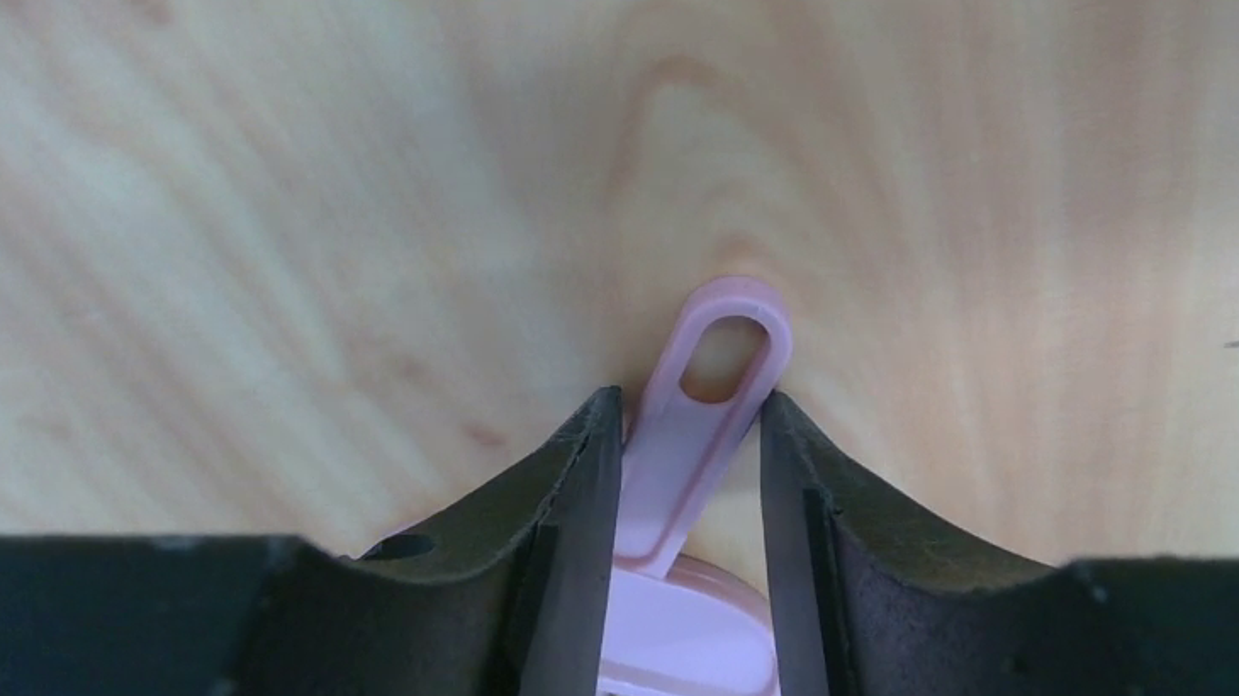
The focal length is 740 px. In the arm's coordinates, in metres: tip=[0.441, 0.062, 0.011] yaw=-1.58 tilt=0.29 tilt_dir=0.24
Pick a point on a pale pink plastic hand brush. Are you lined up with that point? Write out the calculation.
Pale pink plastic hand brush: pixel (681, 469)
Spot straight below the gripper: (693, 407)
Gap right in the picture ≈ -0.003 m
Gap up in the picture ≈ -0.014 m
Picture right, in the arm's axes = (cos(yaw), sin(yaw)) = (cos(-1.58), sin(-1.58)) = (-0.009, -1.000)
Picture up, in the arm's axes = (-sin(yaw), cos(yaw)) = (1.000, -0.009)
Move = gap right × picture right + gap up × picture up = -0.003 × (-0.009, -1.000) + (-0.014) × (1.000, -0.009) = (-0.014, 0.003) m
Goal = tip + move = (0.441, 0.062) + (-0.014, 0.003) = (0.427, 0.065) m
Length of the move = √((-0.014)² + 0.003²) = 0.014 m
Lined up (within 0.02 m)? 0.014 < 0.02, so yes
